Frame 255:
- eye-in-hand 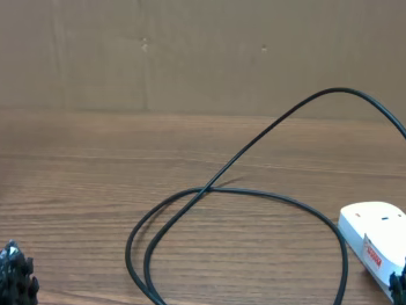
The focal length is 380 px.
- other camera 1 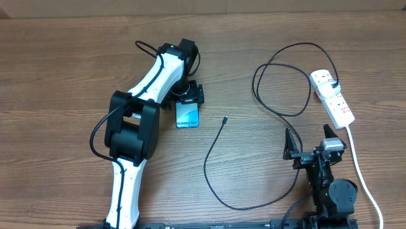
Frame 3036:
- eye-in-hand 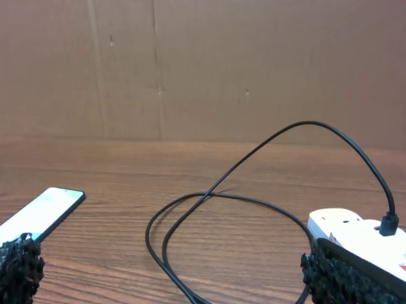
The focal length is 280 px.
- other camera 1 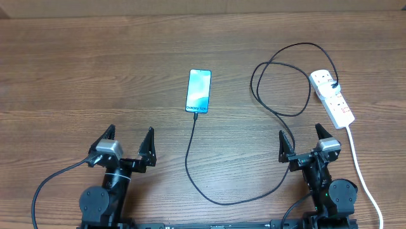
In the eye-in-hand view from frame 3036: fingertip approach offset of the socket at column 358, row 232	5.8 inches.
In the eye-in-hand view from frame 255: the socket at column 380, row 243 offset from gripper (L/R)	4.8 inches right.
